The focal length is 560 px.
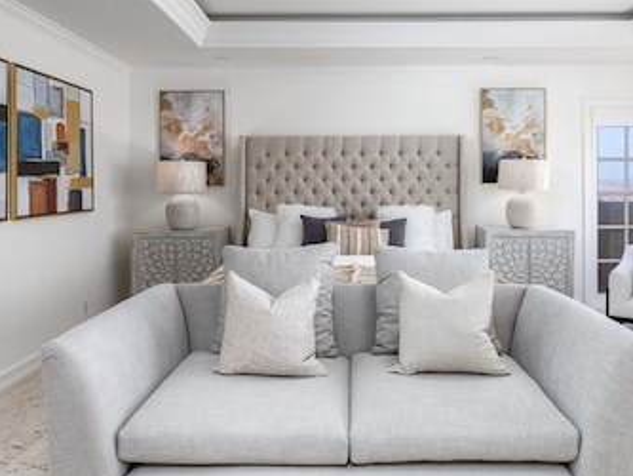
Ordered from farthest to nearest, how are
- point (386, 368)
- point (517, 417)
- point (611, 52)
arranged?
point (611, 52)
point (386, 368)
point (517, 417)

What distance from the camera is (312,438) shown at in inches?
73.7

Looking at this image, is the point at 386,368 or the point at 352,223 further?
the point at 352,223

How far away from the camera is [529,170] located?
4.68 metres

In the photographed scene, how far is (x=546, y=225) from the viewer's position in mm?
4996

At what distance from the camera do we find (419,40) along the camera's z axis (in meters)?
4.23

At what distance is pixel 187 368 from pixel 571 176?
400 cm

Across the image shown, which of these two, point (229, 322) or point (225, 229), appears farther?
point (225, 229)

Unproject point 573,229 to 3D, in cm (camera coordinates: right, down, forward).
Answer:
(233, -9, 493)

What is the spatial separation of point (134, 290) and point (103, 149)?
4.06 feet

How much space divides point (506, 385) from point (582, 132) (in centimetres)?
366

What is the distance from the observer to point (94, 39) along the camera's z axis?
163 inches

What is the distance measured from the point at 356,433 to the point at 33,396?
232 centimetres

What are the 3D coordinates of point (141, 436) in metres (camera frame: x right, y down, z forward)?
(-0.54, 0.61, 1.90)

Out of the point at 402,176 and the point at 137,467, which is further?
the point at 402,176

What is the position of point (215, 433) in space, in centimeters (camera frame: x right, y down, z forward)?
(-31, 61, 190)

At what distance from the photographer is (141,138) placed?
523cm

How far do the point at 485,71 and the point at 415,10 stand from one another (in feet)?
4.02

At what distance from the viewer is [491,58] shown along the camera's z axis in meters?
4.58

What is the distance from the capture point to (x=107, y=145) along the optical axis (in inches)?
190

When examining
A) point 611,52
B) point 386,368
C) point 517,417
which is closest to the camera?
point 517,417

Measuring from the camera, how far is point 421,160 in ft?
16.1

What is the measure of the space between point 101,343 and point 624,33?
4236 millimetres
